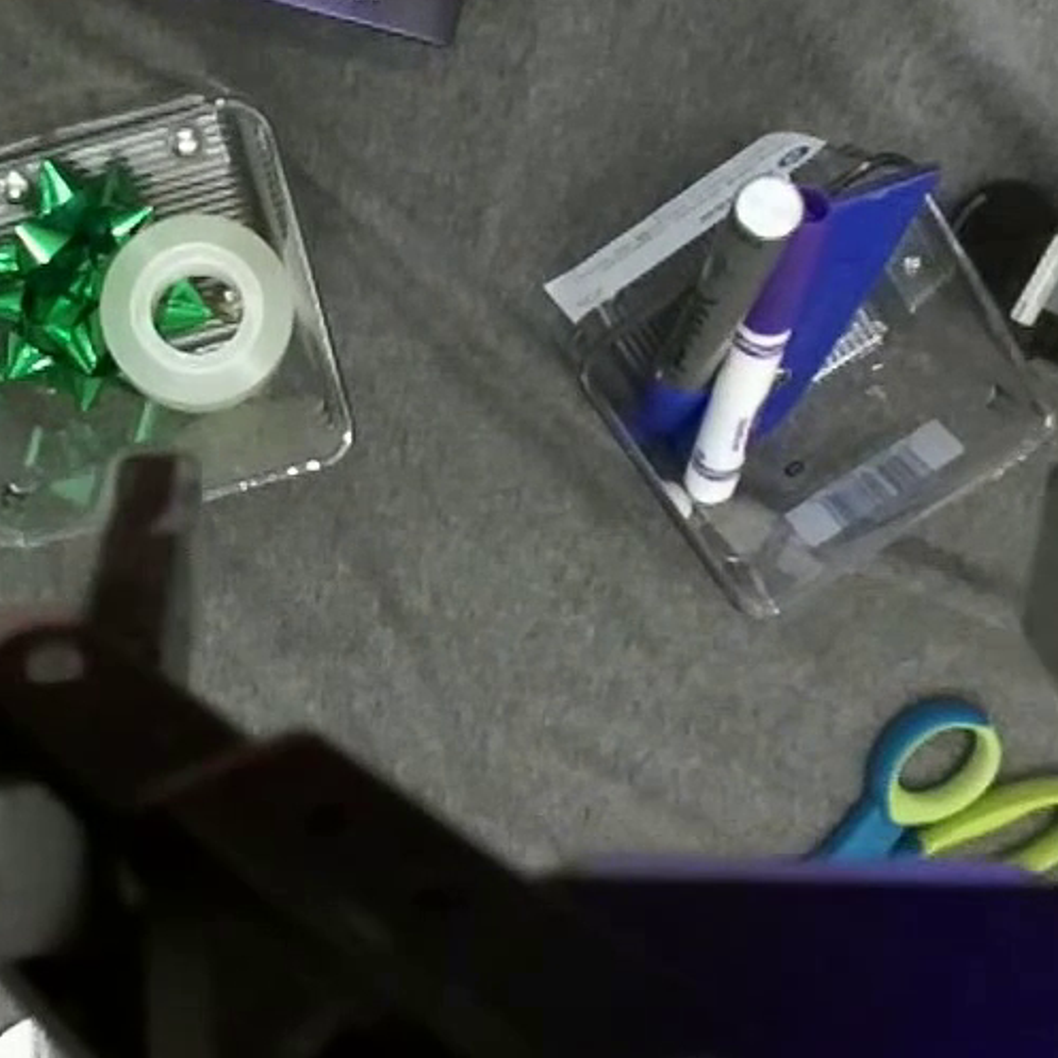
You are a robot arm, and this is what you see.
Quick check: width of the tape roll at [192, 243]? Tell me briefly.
I'd estimate 2.1 inches.
